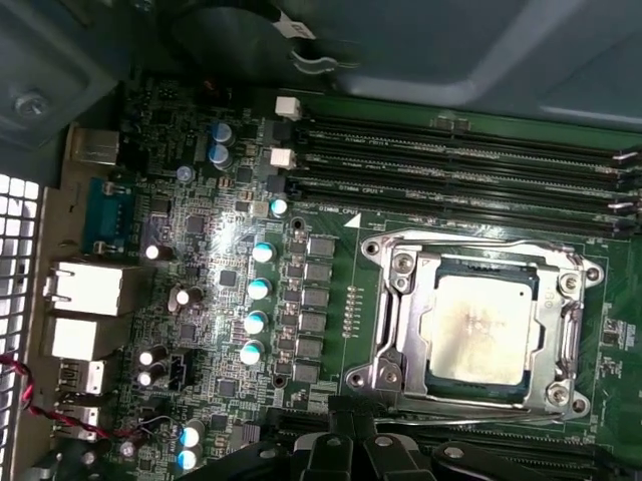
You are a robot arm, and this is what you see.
* **camera depth of the surface at x=508, y=234:** 16.6 centimeters
* **camera depth of the surface at x=184, y=150:** 16.8 centimeters
* **camera depth of the surface at x=109, y=369:** 15.6 centimeters
* **camera depth of the surface at x=527, y=83:** 14.3 centimeters
* **camera depth of the surface at x=82, y=302:** 13.8 centimeters
* **camera depth of the surface at x=118, y=29:** 11.5 centimeters
* **the surface at x=117, y=342 depth from viewpoint:** 15.5 centimeters
